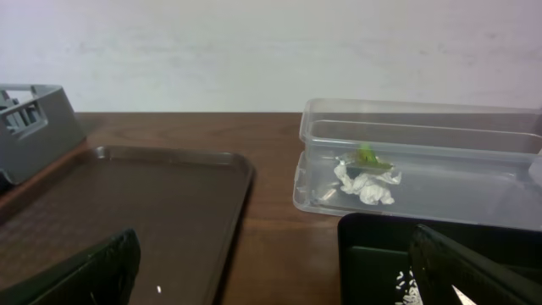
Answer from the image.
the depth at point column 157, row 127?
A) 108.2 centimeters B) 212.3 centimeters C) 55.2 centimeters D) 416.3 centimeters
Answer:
C)
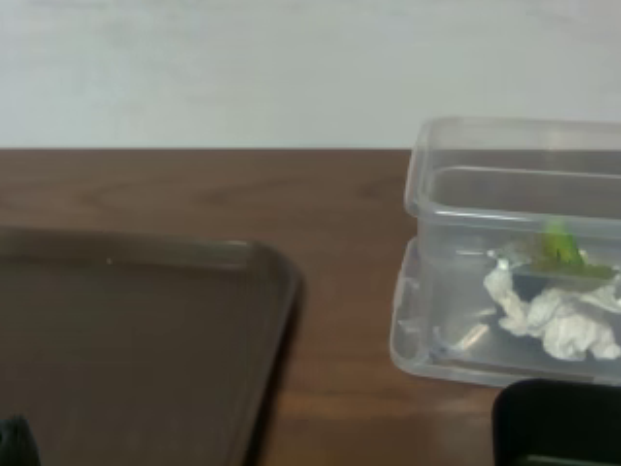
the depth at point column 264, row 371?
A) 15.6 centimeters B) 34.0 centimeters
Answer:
B)
